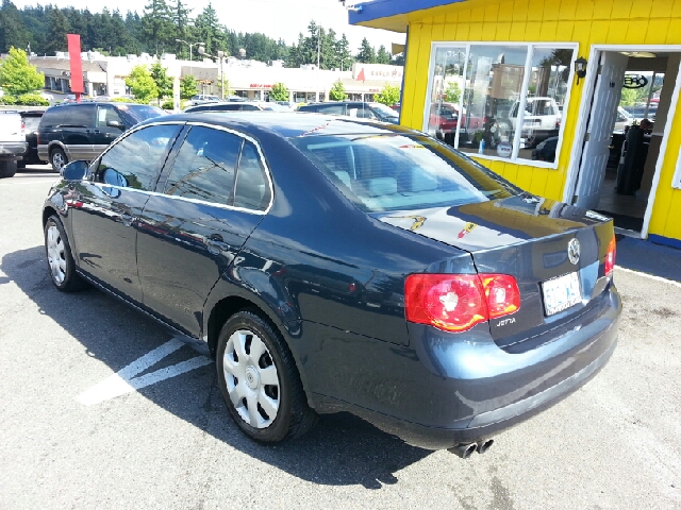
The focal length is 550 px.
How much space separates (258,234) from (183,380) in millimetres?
1396

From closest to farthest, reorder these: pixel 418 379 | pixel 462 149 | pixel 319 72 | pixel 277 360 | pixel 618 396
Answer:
pixel 418 379, pixel 277 360, pixel 618 396, pixel 462 149, pixel 319 72

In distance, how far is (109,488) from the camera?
2602 mm

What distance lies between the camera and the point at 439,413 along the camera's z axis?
7.18ft

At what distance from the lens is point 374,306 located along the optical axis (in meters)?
2.28

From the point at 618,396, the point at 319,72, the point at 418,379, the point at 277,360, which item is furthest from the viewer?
the point at 319,72

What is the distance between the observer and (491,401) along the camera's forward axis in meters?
2.22

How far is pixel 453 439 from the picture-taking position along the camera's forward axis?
2.22 metres

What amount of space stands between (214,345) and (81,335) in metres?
1.60

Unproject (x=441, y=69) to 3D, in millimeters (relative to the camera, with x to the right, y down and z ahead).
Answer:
(1802, -3328, 9805)

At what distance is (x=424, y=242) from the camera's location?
7.50 feet

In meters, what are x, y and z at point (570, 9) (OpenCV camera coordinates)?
(3.26, -3.49, 7.74)

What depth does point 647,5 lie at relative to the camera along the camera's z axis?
22.9 feet

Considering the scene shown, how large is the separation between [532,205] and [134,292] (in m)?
2.70

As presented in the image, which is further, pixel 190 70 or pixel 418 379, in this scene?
pixel 190 70

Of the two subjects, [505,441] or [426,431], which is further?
[505,441]

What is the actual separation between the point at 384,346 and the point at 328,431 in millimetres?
1079

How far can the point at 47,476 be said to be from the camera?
2.67m

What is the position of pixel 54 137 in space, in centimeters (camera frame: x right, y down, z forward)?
(-680, -280, 1302)

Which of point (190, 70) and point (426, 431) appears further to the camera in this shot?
point (190, 70)

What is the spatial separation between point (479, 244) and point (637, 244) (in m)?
6.03

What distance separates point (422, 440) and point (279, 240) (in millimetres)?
1135

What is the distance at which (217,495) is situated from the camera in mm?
2576
